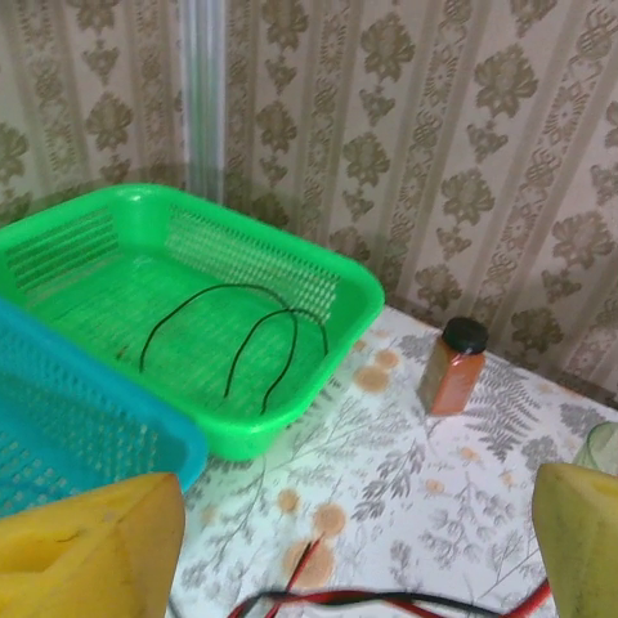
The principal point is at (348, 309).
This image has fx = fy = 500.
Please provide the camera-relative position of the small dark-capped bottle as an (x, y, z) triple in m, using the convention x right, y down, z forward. [0.103, 0.056, 0.489]
